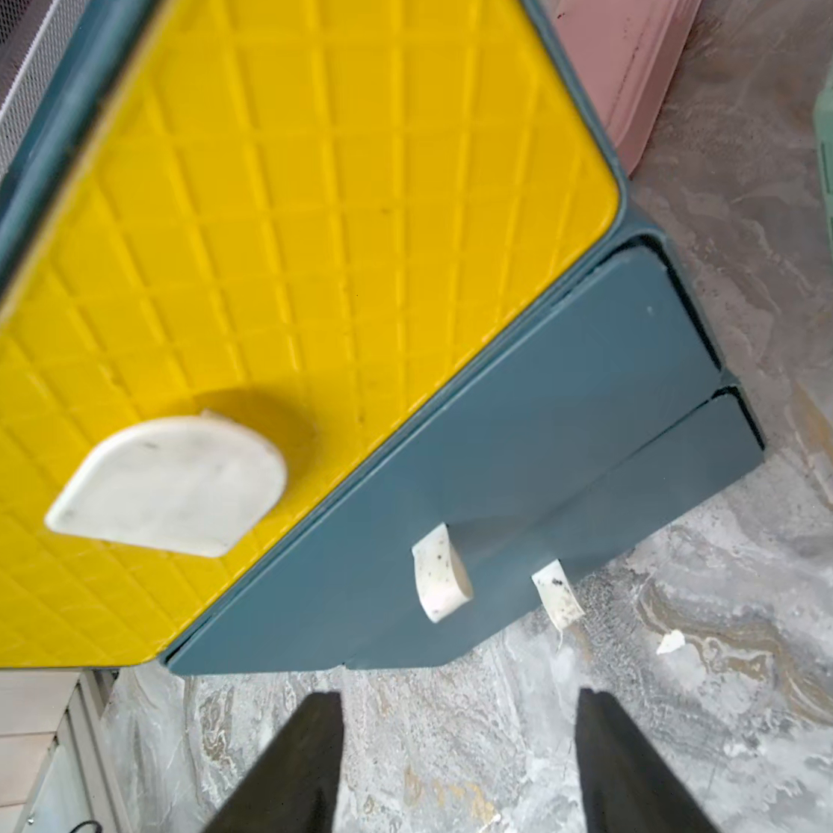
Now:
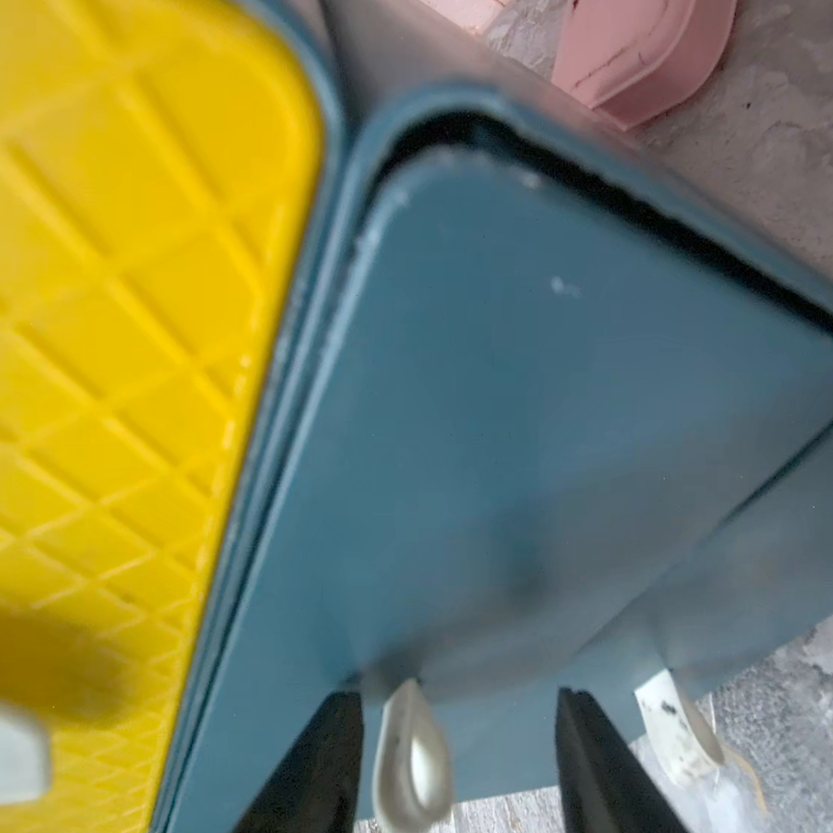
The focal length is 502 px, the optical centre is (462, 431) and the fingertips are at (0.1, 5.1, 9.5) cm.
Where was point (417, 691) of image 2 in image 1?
[446, 532]
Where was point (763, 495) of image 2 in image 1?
[656, 443]
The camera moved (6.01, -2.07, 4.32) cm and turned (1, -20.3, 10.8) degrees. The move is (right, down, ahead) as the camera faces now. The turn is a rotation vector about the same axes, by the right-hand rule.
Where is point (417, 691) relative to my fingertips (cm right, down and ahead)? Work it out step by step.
In image 1: (446, 532)
Lens distortion: small
Without the rotation = (446, 532) rotated by (-1, 20.3, -10.8) degrees = (651, 531)
Shift in x = 651 - 417 = 234 px
Pixels from centre = 651 - 462 = 189 px
Depth = (focal length · move right - pixels from centre · move ahead) / shift = (502 · 6.01 - 189 · 4.32) / 234 = (3017.02 - 816.48) / 234 = 2200.54 / 234 = 9.4 cm
Right of the camera ≈ -0.9 cm
Down from the camera ≈ 4.5 cm
Offset = (right, down, depth) - fingertips = (-0.9, 4.5, 9.4) - (0.1, 5.1, 9.5) = (-1.0, -0.6, -0.1) cm
Between the fingers? yes
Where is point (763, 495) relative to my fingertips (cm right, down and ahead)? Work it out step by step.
In image 1: (656, 443)
Lens distortion: small
Without the rotation = (656, 443) rotated by (-1, 20.3, -10.8) degrees = (903, 391)
Shift in x = 903 - 763 = 140 px
Pixels from centre = 903 - 462 = 441 px
Depth = (focal length · move right - pixels from centre · move ahead) / shift = (502 · 6.01 - 441 · 4.32) / 140 = (3017.02 - 1905.12) / 140 = 1111.9 / 140 = 7.9 cm
Right of the camera = (x - centre x) · depth / focal length = (763 - 462) · 7.9 / 502 = 4.7 cm
Down from the camera = (y - centre y) · depth / focal length = (495 - 431) · 7.9 / 502 = 1.0 cm
Offset = (right, down, depth) - fingertips = (4.7, 1.0, 7.9) - (0.1, 5.1, 9.5) = (4.6, -4.1, -1.6) cm
Between the fingers? no
